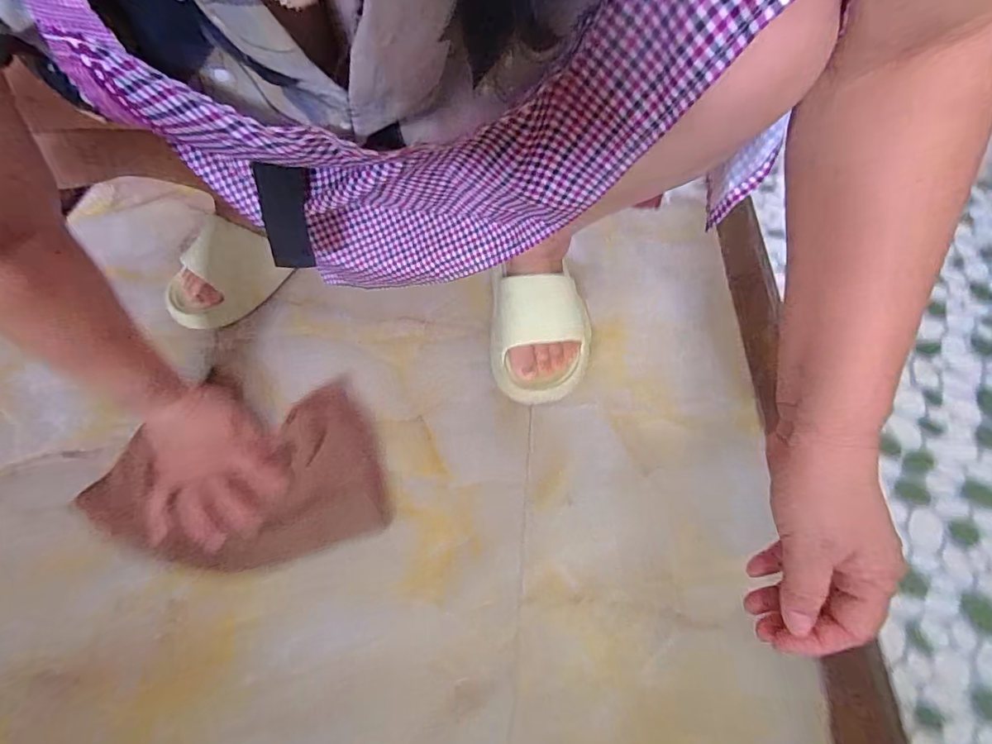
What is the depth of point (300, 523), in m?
0.451
